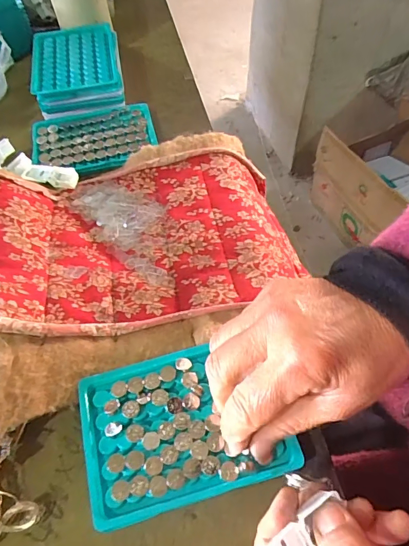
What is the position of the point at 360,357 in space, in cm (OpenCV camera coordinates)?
(7.9, 4.3, 20.8)

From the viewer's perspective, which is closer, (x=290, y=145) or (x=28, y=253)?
(x=28, y=253)

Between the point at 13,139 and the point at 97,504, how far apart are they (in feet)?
1.43

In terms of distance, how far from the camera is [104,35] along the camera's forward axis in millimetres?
522

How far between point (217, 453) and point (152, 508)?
0.164 ft

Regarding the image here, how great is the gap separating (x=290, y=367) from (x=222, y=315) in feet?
0.40

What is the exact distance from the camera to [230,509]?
257mm

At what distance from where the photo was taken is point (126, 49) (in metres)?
0.57

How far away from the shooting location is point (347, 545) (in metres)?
0.18

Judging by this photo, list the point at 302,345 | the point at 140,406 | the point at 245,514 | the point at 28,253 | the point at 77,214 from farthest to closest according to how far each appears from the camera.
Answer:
the point at 77,214
the point at 28,253
the point at 140,406
the point at 245,514
the point at 302,345

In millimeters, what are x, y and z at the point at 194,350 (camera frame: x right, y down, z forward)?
(-7, 57, 300)

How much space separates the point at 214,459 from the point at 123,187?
265 millimetres

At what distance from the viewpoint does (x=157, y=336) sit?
12.38 inches

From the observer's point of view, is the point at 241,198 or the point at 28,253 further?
the point at 241,198

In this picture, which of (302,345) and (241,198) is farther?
(241,198)

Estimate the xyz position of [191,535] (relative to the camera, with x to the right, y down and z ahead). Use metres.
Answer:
(-0.008, 0.162, 0.254)

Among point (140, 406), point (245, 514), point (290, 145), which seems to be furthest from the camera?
point (290, 145)

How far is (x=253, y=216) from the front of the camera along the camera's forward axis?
0.39 metres

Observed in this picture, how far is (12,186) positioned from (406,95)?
115.3 cm

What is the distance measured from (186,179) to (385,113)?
1076 millimetres

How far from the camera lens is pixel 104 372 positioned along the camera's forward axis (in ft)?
0.97

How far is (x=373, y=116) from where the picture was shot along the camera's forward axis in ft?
4.09

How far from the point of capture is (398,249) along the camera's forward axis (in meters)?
0.24
